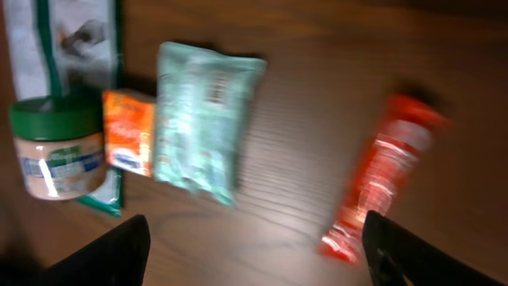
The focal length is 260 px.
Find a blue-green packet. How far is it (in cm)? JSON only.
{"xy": [207, 80], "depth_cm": 20.6}
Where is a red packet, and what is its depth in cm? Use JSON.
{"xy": [411, 120], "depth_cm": 17.6}
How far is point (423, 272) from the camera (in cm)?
6.1
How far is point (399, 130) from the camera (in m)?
0.178
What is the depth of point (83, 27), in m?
0.233
